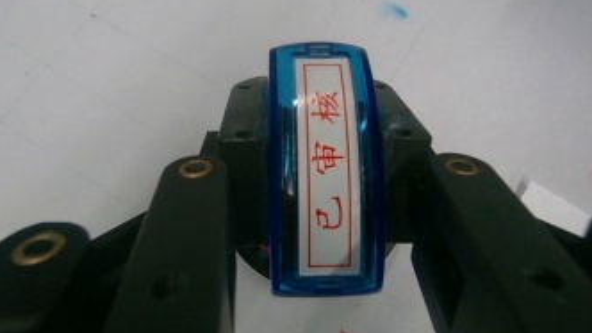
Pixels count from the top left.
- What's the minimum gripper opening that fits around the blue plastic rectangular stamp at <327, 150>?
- 25 millimetres.
